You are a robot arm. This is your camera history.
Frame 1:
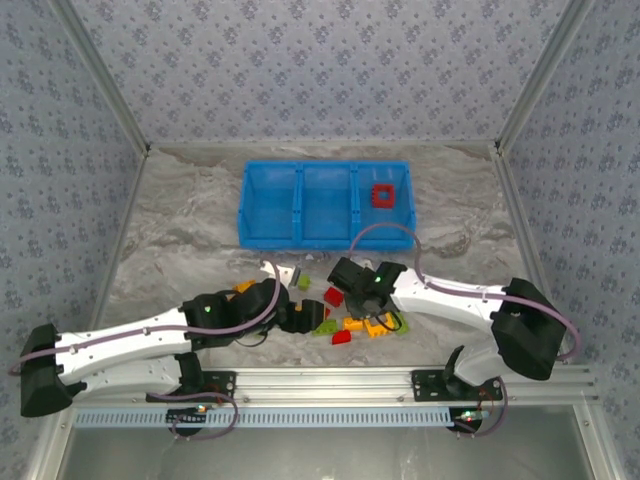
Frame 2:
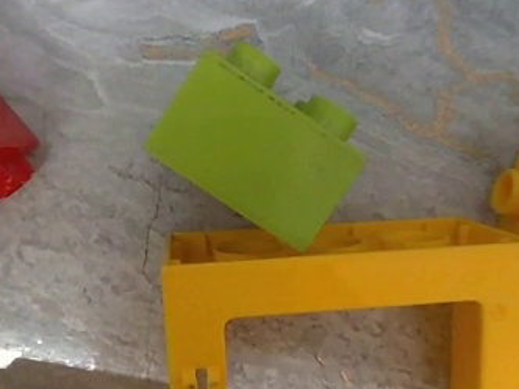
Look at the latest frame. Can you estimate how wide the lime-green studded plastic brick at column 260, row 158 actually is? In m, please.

0.019

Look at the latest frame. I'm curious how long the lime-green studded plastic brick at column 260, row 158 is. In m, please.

0.031

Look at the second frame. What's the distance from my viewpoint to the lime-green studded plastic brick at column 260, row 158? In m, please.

0.098

